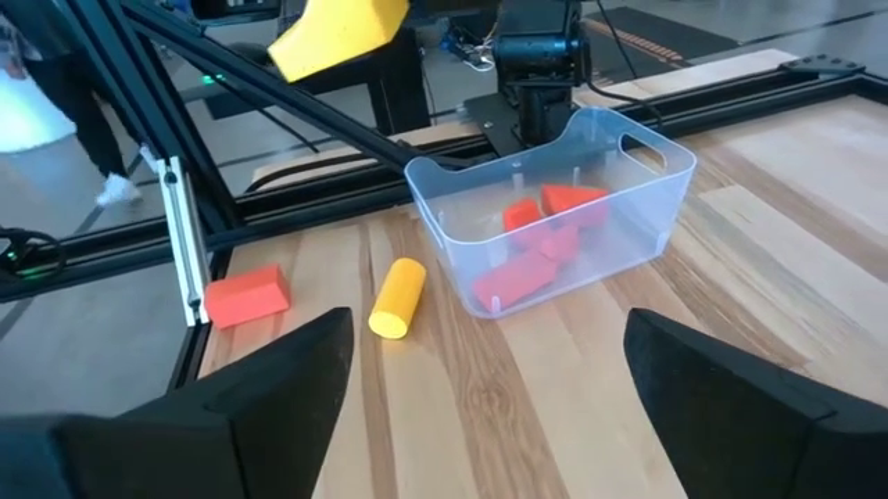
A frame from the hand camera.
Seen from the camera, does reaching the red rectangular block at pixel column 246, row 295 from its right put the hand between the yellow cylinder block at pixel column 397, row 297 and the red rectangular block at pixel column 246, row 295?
Yes.
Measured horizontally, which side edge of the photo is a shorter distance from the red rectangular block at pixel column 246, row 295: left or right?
Left.
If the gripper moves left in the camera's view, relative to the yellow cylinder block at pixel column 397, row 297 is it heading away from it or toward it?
Toward it.
